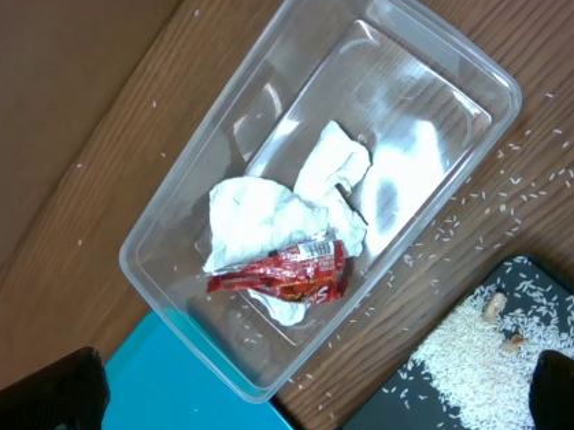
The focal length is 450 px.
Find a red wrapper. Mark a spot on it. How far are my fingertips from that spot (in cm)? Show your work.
Where the fingertips would meet: at (315, 373), depth: about 9.5 cm
Red wrapper: at (297, 274), depth: about 41.5 cm
Forward = object depth - fingertip depth = 41.5 - 9.5 = 32.0 cm
Right of the fingertips: about -1.7 cm
Down from the fingertips: about 2.5 cm
Straight-line distance = sqrt(forward^2 + right^2 + down^2) = sqrt(32.0^2 + (-1.7)^2 + 2.5^2) = 32.1 cm
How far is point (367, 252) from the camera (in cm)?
42.1
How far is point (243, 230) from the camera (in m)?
0.44
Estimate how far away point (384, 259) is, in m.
0.41
